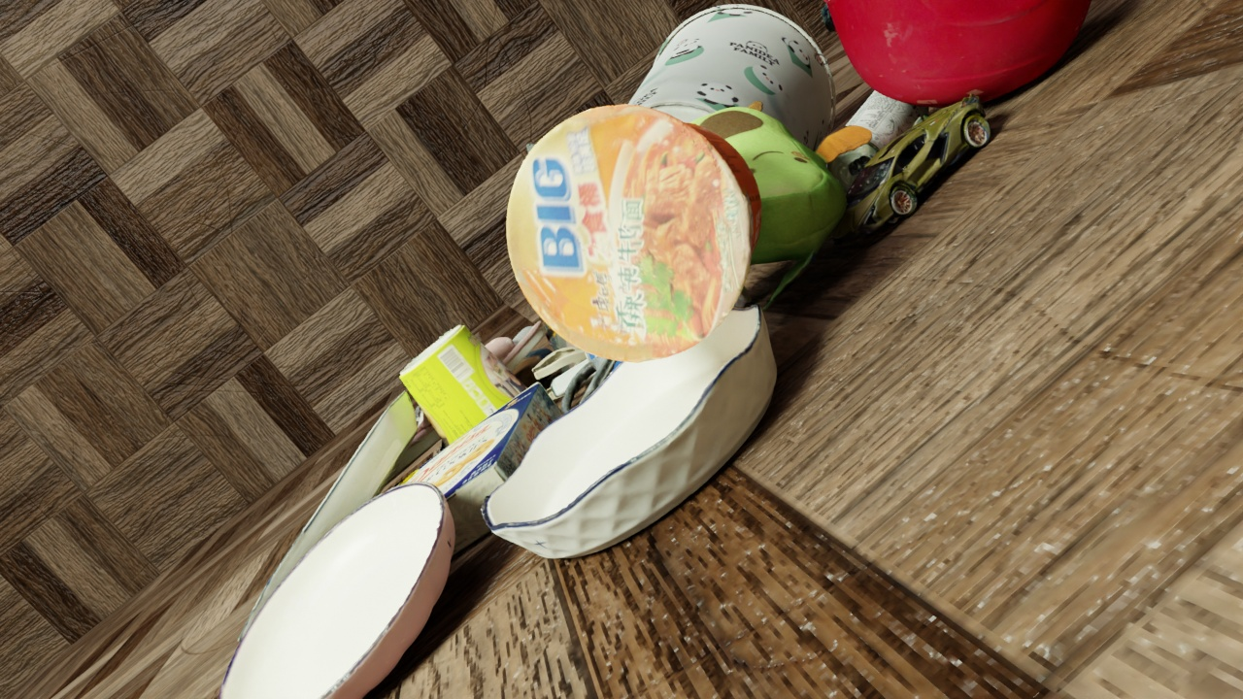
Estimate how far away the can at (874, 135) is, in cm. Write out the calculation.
Edge pixels: (913, 105), (838, 180)
Real size ≈ 9.4 cm
Size in the image = √((913 - 838)² + (180 - 105)²) = 106 px
Focal length ≈ 890 px
Depth = focal length · real size / size in the image = 890 · 9.4 / 106 = 78.9 cm
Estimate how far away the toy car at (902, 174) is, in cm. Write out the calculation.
Edge pixels: (832, 237), (981, 100)
Real size ≈ 15.1 cm
Size in the image = √((981 - 832)² + (237 - 100)²) = 202 px
Depth = focal length · real size / size in the image = 890 · 15.1 / 202 = 66.5 cm
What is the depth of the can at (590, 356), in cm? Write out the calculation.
Edge pixels: (589, 359), (747, 298)
Real size ≈ 13.8 cm
Size in the image = √((747 - 589)² + (359 - 298)²) = 169 px
Depth = focal length · real size / size in the image = 890 · 13.8 / 169 = 72.7 cm
